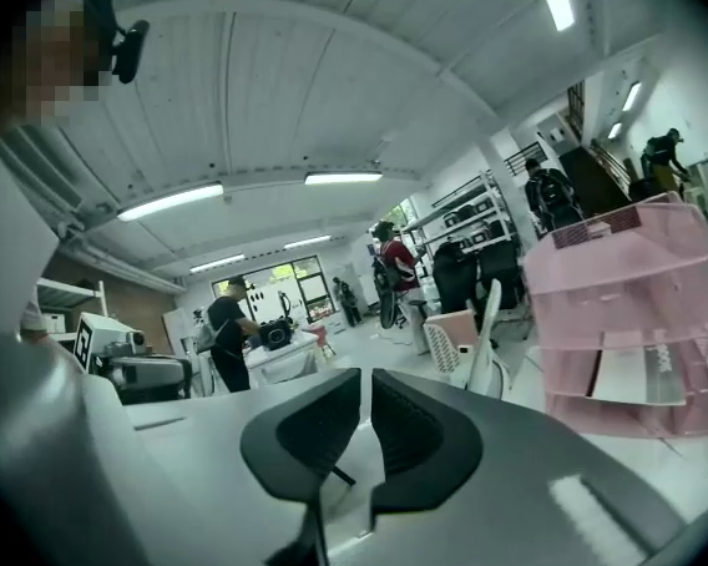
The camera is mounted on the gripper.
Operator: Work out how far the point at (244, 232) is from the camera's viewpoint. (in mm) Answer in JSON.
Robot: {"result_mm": 3559}
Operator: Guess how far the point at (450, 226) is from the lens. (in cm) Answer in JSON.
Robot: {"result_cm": 286.1}
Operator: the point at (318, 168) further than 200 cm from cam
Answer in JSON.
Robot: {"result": true}
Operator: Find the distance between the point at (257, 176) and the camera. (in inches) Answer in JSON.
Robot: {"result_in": 82.4}
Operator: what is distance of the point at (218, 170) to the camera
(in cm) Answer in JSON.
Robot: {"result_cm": 179.3}
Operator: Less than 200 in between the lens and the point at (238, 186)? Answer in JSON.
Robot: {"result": true}
